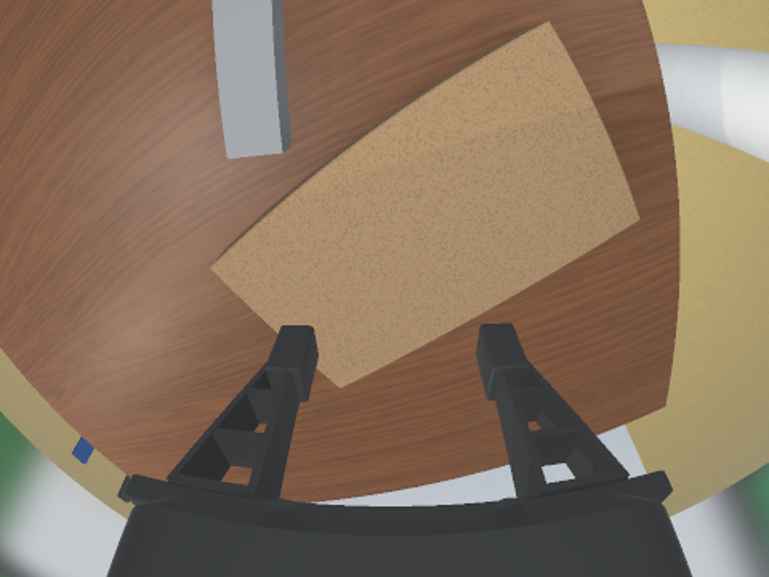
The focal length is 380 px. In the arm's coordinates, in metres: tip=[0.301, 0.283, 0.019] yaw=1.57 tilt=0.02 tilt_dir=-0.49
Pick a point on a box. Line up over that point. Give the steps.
Box: at (438, 210)
Spot straight below the gripper: (399, 221)
Offset right in the picture ≈ 0.019 m
Offset up in the picture ≈ 0.006 m
Picture right, in the arm's axes = (cos(yaw), sin(yaw)) = (cos(1.57), sin(1.57)) = (0.001, 1.000)
Picture up, in the arm's axes = (-sin(yaw), cos(yaw)) = (-1.000, 0.001)
Move = offset right · picture right + offset up · picture up = 0.019 · (0.001, 1.000) + 0.006 · (-1.000, 0.001) = (-0.006, 0.019) m
Goal = tip + move = (0.301, 0.283) + (-0.006, 0.019) = (0.295, 0.302) m
Length of the move = √((-0.006)² + 0.019²) = 0.01992 m
Already lined up (within 0.02 m)? 0.01992 < 0.02, so yes
